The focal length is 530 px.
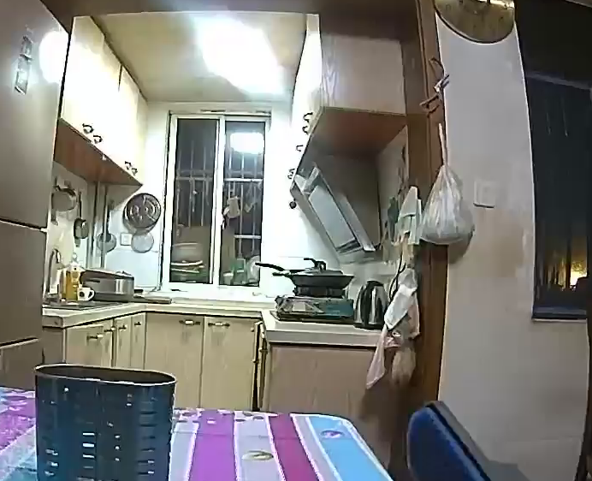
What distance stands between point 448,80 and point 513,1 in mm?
624

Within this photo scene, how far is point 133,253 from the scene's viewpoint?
3.721 metres

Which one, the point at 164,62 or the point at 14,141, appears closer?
the point at 14,141

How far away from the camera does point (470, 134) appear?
174.9cm

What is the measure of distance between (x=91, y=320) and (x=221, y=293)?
1737mm

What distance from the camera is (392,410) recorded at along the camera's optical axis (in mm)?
1923

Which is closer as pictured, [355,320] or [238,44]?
[355,320]

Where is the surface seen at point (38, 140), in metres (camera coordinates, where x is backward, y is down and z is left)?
(-1.421, -0.311, 0.761)

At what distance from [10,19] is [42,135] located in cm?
39.0

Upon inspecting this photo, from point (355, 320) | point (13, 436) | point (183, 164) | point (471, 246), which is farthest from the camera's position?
point (183, 164)

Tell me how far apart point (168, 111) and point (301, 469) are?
3654 mm

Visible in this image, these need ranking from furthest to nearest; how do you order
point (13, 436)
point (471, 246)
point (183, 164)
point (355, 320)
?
point (183, 164), point (355, 320), point (471, 246), point (13, 436)

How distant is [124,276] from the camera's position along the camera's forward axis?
3.206m

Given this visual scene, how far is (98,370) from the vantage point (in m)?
0.542

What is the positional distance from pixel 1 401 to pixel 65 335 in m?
1.162

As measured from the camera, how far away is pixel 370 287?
2.246m

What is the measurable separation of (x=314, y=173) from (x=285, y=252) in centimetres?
120.2

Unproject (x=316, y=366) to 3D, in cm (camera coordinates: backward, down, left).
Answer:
(-191.0, 46.2, -8.5)

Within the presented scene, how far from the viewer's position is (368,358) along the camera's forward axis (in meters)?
1.930

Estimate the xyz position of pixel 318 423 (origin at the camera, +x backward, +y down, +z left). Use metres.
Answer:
(-0.883, 0.317, -0.047)

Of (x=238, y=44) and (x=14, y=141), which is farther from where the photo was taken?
(x=238, y=44)

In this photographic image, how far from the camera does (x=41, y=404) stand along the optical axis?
474mm

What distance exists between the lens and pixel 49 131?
1.487 metres
